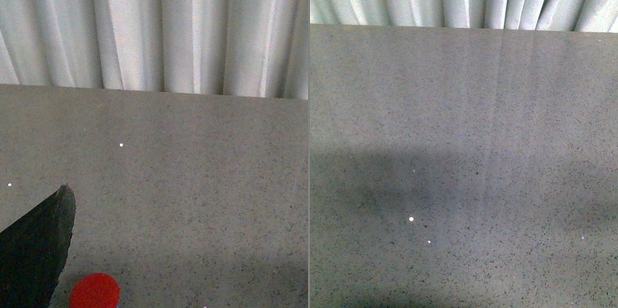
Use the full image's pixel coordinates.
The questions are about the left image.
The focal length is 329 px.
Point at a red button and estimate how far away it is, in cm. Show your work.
Position in the image: (94, 298)
Opposite edges: (69, 297), (120, 297)
Apparent size = 120 − 69 = 51 px
Real size ≈ 3.8 cm
Depth = focal length × real size / apparent size = 329 × 3.8 / 51 = 24.5 cm
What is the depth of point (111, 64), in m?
0.679
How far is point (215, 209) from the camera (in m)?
0.416
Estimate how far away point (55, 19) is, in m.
0.634
